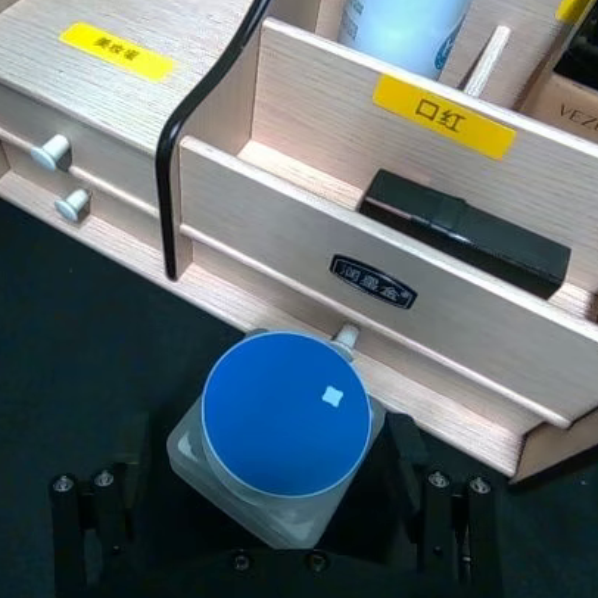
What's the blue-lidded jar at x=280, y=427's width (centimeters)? 5
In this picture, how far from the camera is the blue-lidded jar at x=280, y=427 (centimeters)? 18
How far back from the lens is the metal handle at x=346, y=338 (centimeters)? 23
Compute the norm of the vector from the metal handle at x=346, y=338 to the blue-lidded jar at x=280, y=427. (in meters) 0.06
